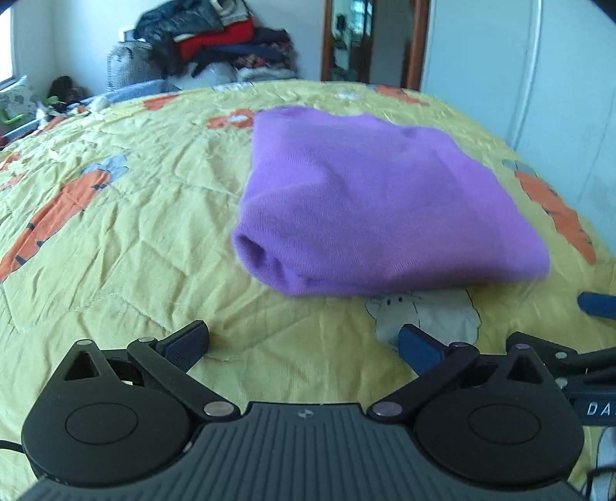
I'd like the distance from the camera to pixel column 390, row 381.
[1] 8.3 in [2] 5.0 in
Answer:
2
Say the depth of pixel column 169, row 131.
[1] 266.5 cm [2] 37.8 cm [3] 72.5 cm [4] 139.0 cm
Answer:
2
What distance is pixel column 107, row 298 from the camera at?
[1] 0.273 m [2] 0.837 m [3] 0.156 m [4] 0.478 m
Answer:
3
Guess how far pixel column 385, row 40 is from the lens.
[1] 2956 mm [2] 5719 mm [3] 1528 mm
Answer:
1
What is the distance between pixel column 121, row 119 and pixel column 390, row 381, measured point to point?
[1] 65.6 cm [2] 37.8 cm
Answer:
1
